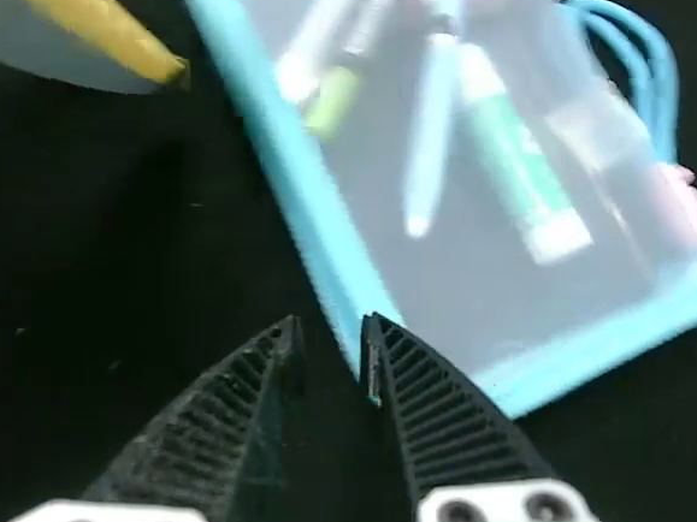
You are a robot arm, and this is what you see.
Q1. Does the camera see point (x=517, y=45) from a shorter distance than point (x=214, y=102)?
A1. no

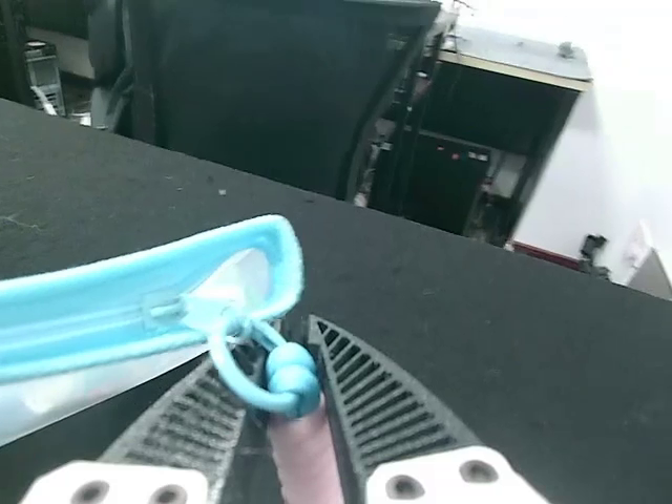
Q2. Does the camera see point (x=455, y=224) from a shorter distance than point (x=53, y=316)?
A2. no

